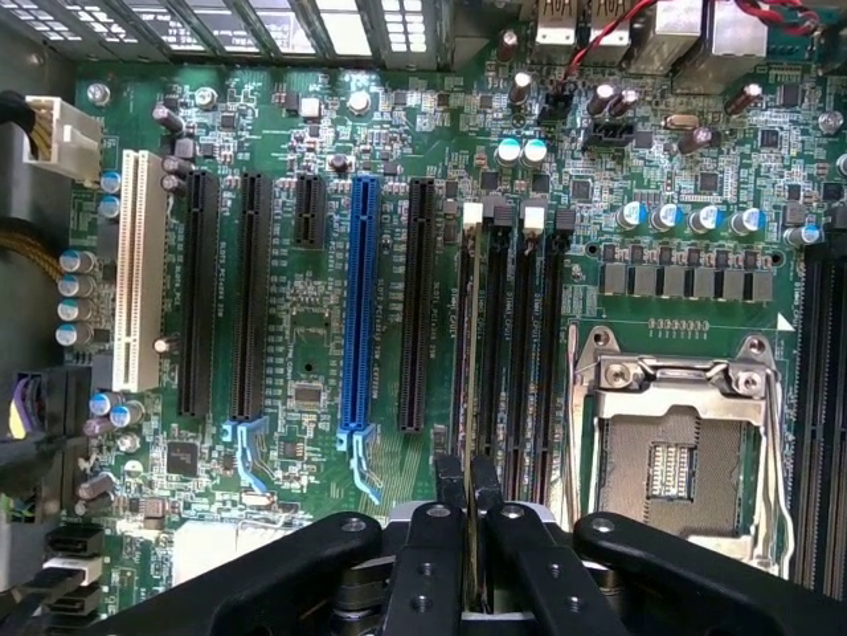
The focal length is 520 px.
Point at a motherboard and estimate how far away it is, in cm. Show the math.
Position in the image: (342, 278)
Edge pixels: (57, 335), (802, 293)
Apparent size = √((802 - 57)² + (335 - 293)²) = 746 px
Real size ≈ 27.2 cm
Depth = focal length × real size / apparent size = 520 × 27.2 / 746 = 19.0 cm
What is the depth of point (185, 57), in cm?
19.1
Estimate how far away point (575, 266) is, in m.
0.190
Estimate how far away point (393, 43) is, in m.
0.174
